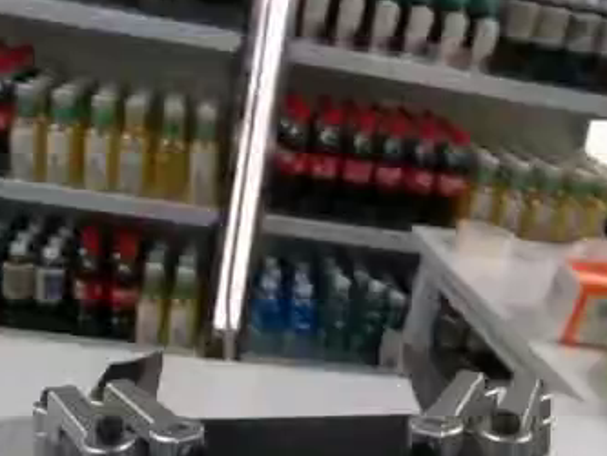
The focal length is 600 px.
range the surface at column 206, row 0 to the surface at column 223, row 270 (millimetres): 540
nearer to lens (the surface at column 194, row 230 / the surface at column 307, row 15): surface at column 307, row 15
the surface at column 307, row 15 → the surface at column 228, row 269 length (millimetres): 519
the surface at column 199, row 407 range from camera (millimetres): 460
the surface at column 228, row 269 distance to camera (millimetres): 1176
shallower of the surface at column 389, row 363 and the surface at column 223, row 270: surface at column 223, row 270
